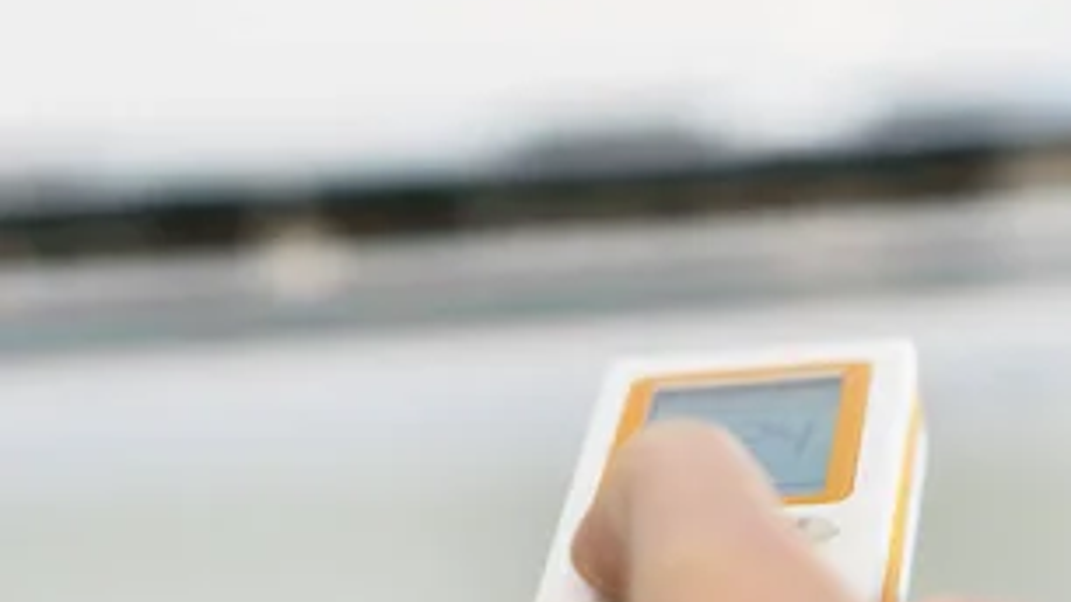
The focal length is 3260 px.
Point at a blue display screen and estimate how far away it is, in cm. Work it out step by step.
Location: (768, 425)
Endpoints: (659, 390), (834, 442)
Size in pixels = sqrt((834 - 659)^2 + (442 - 390)^2) = 183 px
Actual size ≈ 3.3 cm
Distance from the camera = focal length * actual size / size in pixels = 3260 * 3.3 / 183 = 58.8 cm
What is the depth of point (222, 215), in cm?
67.7
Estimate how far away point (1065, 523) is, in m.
0.71
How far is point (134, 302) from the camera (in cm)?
68.5
